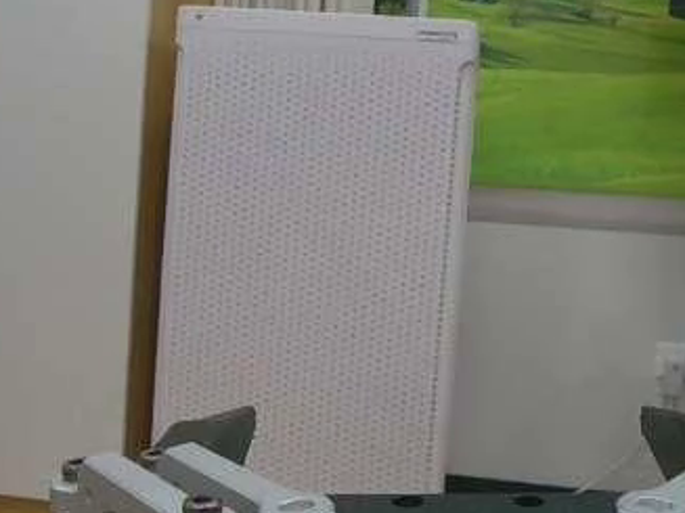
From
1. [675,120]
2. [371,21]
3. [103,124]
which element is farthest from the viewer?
[675,120]

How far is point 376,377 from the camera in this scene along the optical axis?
149.5cm

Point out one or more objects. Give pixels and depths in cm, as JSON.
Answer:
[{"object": "white appliance", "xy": [321, 246], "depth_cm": 149.6}]

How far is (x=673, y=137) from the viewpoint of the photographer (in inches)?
73.12

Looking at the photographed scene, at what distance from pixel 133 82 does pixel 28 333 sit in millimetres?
527

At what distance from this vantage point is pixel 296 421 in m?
1.525

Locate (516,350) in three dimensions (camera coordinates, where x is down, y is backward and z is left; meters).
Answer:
(0.227, -1.966, -0.419)

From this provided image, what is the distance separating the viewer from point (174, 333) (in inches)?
61.25

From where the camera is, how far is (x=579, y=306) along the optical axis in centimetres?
192.9

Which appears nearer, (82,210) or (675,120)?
(82,210)

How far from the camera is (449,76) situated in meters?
1.438

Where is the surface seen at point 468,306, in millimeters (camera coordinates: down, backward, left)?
(122, -1981, -304)

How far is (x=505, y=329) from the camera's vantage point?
6.456 feet

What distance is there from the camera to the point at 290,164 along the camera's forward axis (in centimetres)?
149.5

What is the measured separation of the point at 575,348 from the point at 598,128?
52.4cm

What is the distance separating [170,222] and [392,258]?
416mm

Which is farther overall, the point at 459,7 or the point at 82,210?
the point at 459,7

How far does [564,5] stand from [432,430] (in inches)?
41.26
